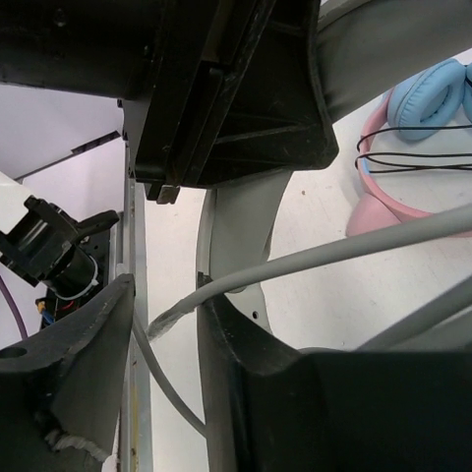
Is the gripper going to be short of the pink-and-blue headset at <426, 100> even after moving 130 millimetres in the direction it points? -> Yes
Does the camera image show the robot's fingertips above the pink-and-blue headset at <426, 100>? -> No
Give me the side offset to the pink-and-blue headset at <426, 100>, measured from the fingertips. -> Right: 251 millimetres
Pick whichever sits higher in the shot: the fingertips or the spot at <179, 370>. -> The fingertips
